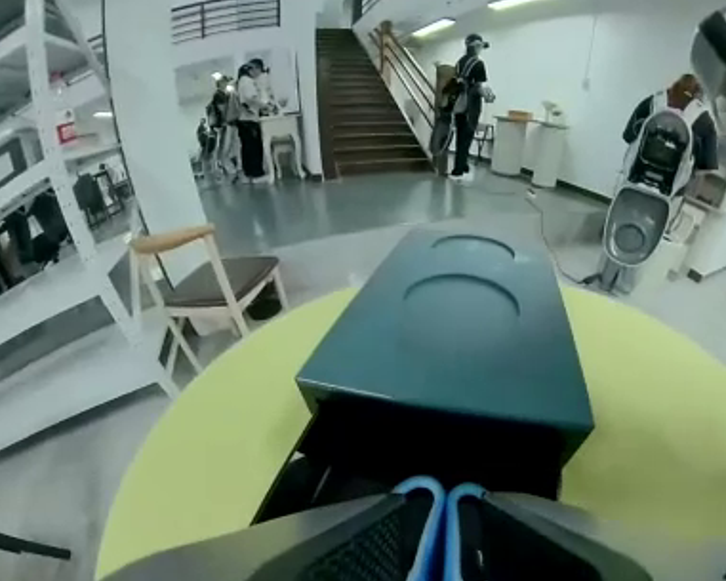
Query: For my depth test, please say which of the surface at (404, 193) and the surface at (218, 334) is the farther object.
Result: The surface at (404, 193).
Query: depth check: the surface at (553, 242) vs the surface at (239, 159), which is farther
Result: The surface at (239, 159).
Query: I'd like the distance from the camera to the sleeve at pixel (456, 332).
Result: ~16 centimetres.
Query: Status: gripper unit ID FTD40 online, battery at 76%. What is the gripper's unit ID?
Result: FTD40
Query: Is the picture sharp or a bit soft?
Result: A bit soft, especially in the background.
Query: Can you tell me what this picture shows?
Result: A gripper is held at a dark teal box on a round yellow-green table, in a large room with people and a staircase in the background.
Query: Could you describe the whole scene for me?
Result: A gripper with blue-edged fingers is in front of a dark teal box with an open front, sitting on a round yellow-green table. A wooden chair with a dark seat and white metal shelving stand to the left. Behind them, several people wearing backpacks or similar gear stand at small tables and stands in a white-walled room with a staircase.
